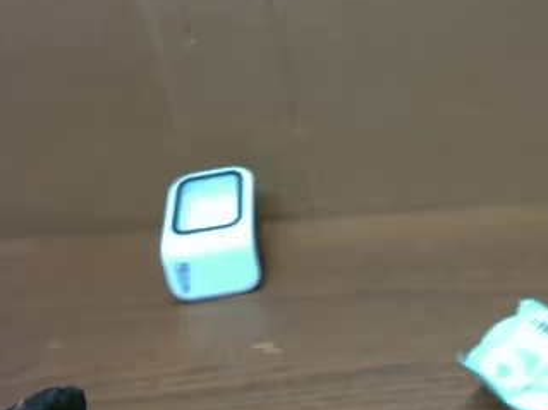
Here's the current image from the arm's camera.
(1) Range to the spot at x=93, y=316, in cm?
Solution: 58.4 cm
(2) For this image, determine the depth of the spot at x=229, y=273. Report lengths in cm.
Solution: 54.9 cm
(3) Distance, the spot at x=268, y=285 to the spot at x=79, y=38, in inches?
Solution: 14.1 in
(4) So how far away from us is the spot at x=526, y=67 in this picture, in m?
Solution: 0.536 m
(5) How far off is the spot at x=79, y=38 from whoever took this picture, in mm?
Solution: 666 mm
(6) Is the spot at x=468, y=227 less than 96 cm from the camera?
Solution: yes
